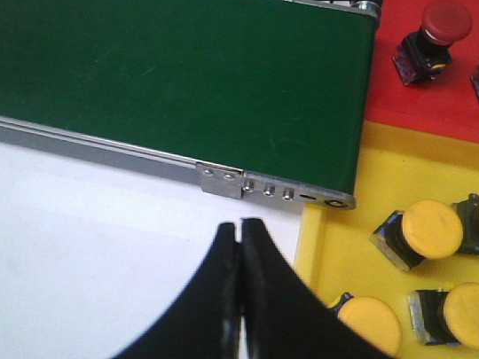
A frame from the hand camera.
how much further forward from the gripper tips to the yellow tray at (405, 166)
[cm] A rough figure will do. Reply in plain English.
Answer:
24 cm more.
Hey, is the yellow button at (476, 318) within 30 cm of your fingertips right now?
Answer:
yes
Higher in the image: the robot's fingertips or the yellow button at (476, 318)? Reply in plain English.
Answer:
In the image, the robot's fingertips appear higher than the yellow button at (476, 318).
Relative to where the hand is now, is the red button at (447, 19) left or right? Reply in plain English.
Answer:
Right for the red button at (447, 19).
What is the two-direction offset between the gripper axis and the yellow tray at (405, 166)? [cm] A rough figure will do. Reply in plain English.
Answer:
You'd move 14 cm to the right and 8 cm down.
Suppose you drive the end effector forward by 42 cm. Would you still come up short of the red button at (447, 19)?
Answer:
no
